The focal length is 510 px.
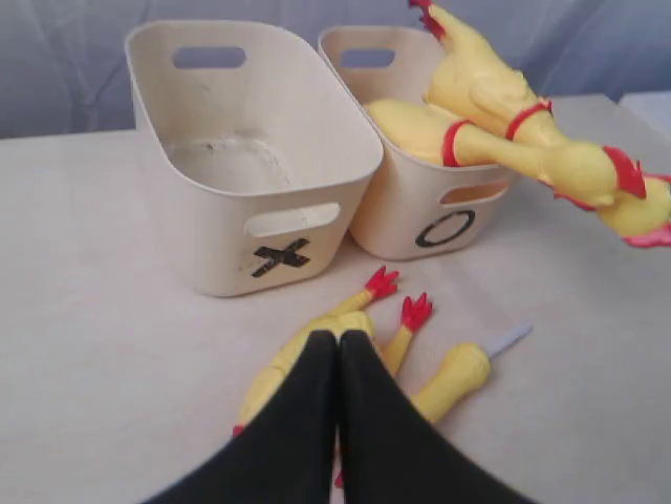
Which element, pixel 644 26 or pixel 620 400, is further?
pixel 644 26

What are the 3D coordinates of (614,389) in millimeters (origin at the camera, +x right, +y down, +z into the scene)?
(269, 154, 500)

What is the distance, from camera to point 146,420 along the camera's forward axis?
1.238 feet

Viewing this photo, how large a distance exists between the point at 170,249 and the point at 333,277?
15.6 cm

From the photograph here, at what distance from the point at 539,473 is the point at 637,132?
681 mm

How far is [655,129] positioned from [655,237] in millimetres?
620

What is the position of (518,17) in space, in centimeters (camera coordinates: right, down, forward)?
(31.2, -35.8, 88.5)

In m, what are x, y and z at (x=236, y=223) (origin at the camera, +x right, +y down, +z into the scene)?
(-0.071, -0.004, 0.373)

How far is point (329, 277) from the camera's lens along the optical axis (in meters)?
0.51

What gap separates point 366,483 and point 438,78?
1.623ft

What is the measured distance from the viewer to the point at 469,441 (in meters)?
0.43

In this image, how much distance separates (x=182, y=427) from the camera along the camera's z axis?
1.247ft

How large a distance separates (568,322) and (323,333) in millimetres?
505

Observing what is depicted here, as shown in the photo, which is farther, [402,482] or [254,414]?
[254,414]

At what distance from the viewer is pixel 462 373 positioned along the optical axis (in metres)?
0.43

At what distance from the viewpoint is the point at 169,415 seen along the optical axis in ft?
1.26

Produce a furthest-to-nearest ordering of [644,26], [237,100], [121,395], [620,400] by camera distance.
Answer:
1. [644,26]
2. [237,100]
3. [620,400]
4. [121,395]

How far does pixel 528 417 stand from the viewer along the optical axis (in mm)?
457

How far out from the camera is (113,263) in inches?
18.15

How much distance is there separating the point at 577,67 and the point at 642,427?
2.614 ft

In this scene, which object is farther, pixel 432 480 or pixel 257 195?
pixel 257 195

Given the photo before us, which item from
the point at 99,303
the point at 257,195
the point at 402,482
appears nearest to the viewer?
the point at 402,482

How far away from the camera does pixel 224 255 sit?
1.325ft
